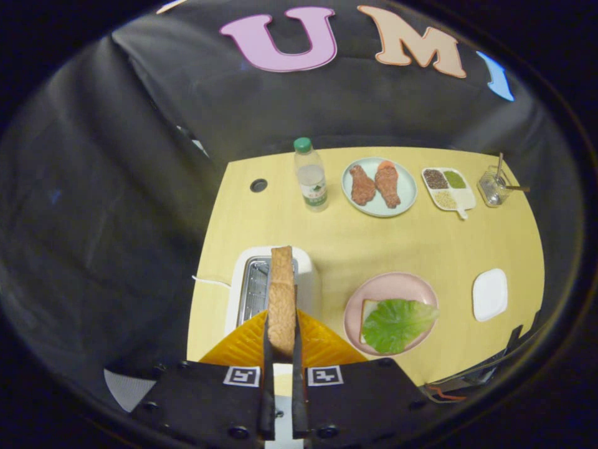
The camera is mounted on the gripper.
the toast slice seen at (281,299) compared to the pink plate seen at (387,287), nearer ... the toast slice
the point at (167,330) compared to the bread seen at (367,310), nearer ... the bread seen at (367,310)
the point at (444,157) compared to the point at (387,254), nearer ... the point at (387,254)
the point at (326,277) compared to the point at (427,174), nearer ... the point at (326,277)
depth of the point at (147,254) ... 0.529 m
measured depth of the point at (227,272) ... 0.493 m
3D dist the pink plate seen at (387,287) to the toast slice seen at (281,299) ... 0.348 m
